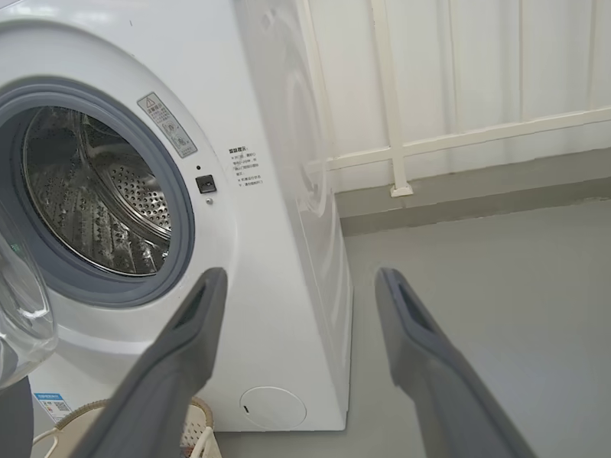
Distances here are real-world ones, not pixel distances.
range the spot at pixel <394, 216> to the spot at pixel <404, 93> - 379 millimetres
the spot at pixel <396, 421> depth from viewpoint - 622 millimetres
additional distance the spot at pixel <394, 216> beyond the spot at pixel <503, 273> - 303 millimetres
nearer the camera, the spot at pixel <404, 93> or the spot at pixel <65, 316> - The spot at pixel <65, 316>
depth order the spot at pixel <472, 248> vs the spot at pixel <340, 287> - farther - The spot at pixel <472, 248>
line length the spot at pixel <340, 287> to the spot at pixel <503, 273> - 430 millimetres
